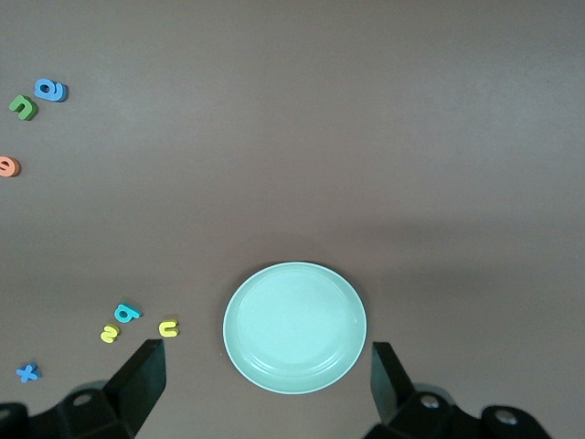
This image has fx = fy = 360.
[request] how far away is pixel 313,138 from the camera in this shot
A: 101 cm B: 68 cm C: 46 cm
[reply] C
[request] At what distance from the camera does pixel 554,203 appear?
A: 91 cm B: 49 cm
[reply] B
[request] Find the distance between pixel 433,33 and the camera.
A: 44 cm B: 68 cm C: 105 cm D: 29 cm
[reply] A
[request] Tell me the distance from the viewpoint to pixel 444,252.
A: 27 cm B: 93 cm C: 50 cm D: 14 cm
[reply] C
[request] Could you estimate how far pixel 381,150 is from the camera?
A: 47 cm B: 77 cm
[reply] A
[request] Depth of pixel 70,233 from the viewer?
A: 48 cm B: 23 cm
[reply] A
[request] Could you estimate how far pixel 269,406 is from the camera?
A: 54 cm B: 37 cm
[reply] A
